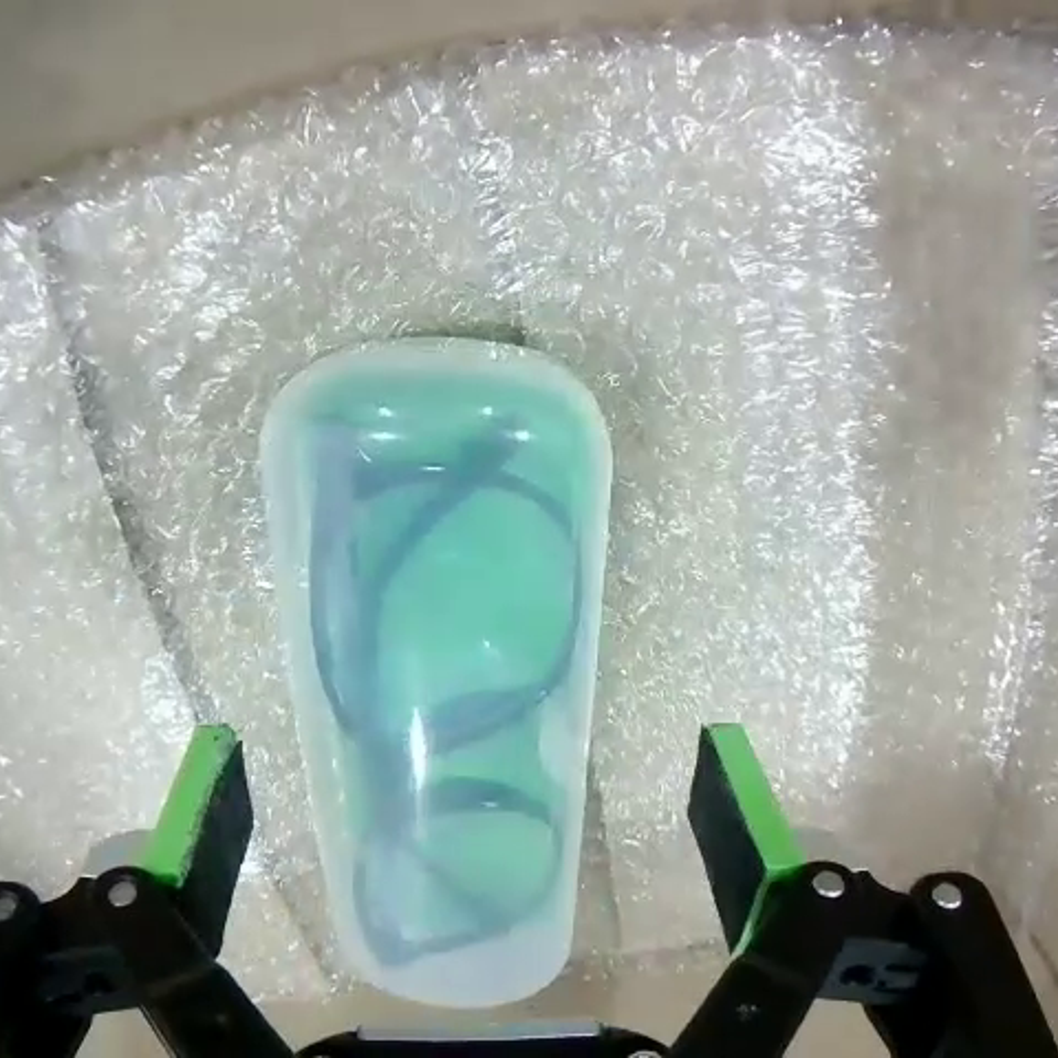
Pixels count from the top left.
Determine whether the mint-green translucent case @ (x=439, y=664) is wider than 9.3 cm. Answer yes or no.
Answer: no
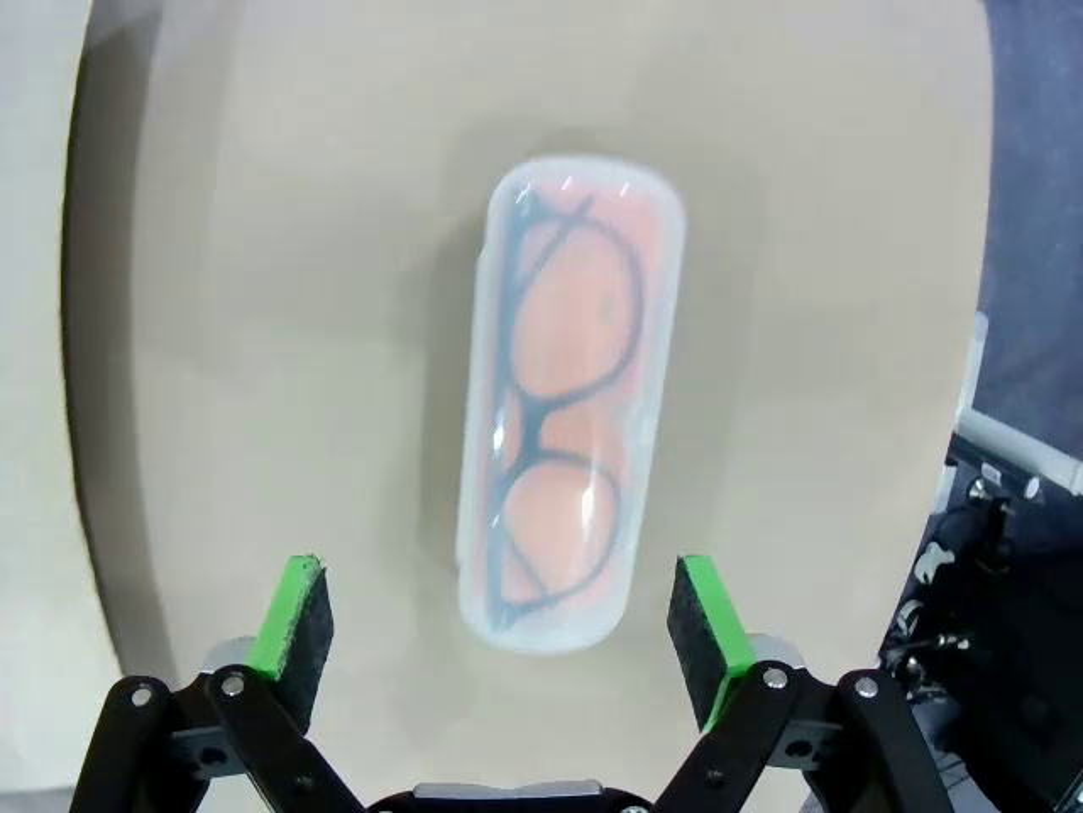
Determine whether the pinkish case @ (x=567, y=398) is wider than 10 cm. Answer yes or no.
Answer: no
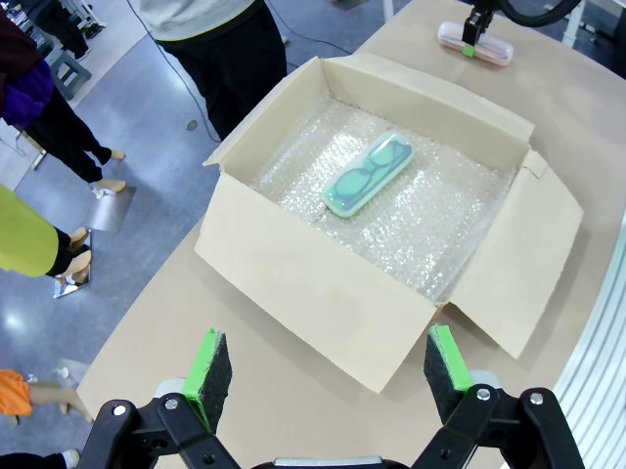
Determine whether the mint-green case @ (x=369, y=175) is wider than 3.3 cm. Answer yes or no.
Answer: yes
